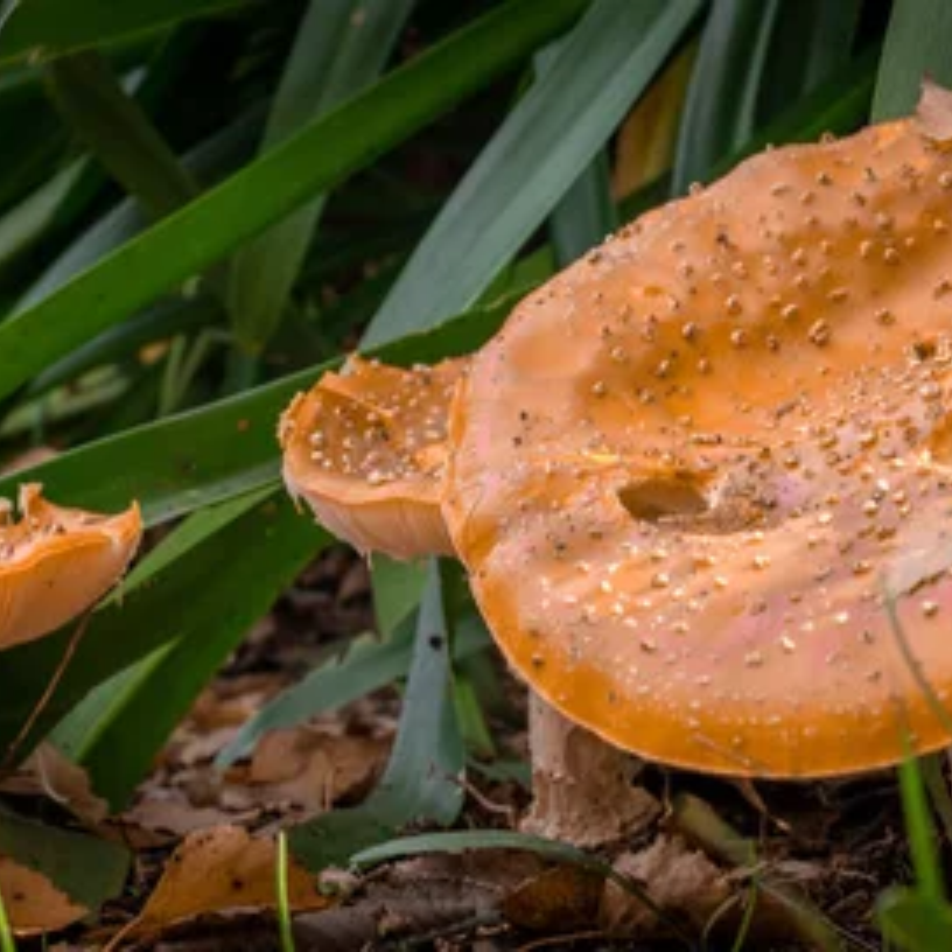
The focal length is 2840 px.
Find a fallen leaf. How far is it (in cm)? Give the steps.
Position in the image: (222, 880)
Edges: (148, 897), (306, 869)
Apparent size = sqrt((306 - 148)^2 + (897 - 869)^2) = 160 px
True size: about 2.6 cm
Distance from the camera = focal length * true size / apparent size = 2840 * 2.6 / 160 = 46.1 cm
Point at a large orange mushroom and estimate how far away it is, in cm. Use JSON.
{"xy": [950, 418], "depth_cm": 41.4}
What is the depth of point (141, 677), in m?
0.566
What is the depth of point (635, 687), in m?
0.384
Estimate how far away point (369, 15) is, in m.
0.641
